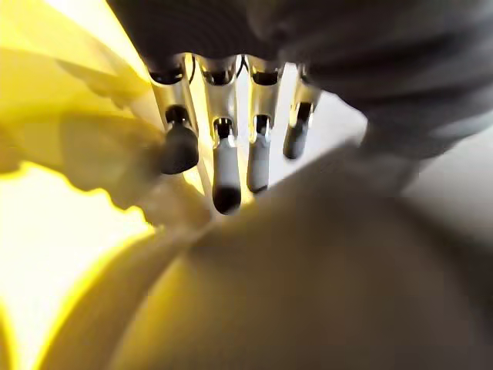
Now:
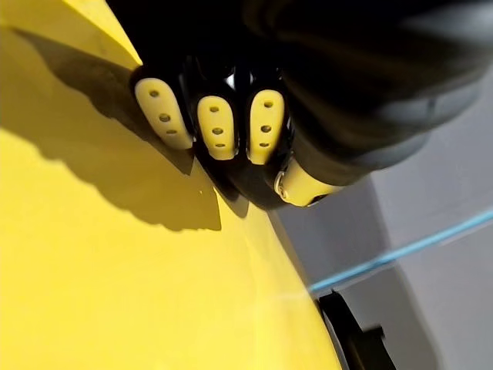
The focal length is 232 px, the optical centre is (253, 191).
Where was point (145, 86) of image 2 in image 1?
moved
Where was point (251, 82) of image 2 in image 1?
moved
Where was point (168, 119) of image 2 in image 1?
moved
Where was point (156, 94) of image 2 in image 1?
moved
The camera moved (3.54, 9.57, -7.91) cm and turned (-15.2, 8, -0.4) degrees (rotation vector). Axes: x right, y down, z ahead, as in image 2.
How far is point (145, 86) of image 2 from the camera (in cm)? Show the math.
Match in image 1: it moved, so can't triangulate
Depth by eye ~ 6.9 cm
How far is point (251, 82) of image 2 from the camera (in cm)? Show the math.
Match in image 1: it moved, so can't triangulate
Depth by eye ~ 7.5 cm
